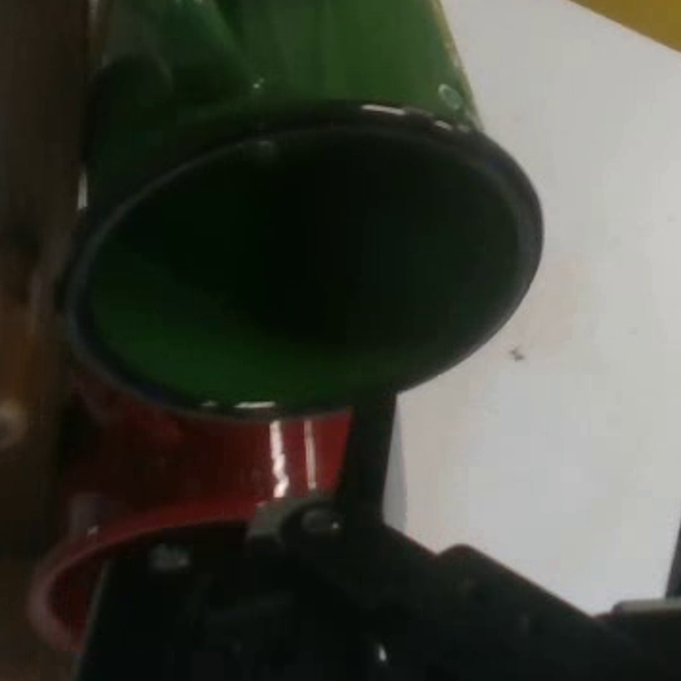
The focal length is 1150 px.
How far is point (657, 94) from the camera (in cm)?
59.5
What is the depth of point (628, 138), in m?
0.57
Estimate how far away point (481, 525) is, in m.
0.43
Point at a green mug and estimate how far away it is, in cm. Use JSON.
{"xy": [308, 232], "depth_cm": 26.4}
